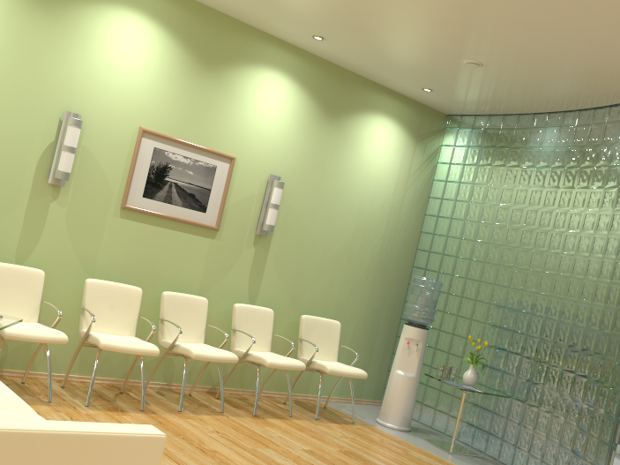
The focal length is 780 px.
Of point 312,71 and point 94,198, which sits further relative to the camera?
point 312,71

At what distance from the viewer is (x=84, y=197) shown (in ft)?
20.5

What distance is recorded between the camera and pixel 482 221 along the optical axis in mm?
8165

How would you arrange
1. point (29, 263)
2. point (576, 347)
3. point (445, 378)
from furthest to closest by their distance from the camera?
1. point (445, 378)
2. point (576, 347)
3. point (29, 263)

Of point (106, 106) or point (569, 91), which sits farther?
point (569, 91)

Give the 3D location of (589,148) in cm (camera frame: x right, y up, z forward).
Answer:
(251, 75, 713)

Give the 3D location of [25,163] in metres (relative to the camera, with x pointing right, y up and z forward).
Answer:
(-2.17, 0.52, 5.91)

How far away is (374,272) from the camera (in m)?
8.45

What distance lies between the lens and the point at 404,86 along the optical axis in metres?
8.03

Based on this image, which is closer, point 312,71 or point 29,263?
point 29,263

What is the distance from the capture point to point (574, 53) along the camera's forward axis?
583cm

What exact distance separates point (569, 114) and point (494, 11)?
249cm

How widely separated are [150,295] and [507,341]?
11.2 feet

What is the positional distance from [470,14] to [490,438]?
401 centimetres

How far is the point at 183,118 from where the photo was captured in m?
6.74

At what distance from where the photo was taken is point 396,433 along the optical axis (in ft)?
24.4

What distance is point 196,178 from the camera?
22.6 ft

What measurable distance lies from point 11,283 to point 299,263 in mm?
2922

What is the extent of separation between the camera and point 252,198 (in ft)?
24.0

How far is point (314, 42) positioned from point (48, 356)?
360cm

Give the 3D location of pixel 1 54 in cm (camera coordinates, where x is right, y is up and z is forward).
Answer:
(-227, 131, 570)

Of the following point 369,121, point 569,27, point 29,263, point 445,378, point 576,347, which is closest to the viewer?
point 569,27

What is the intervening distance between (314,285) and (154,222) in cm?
196
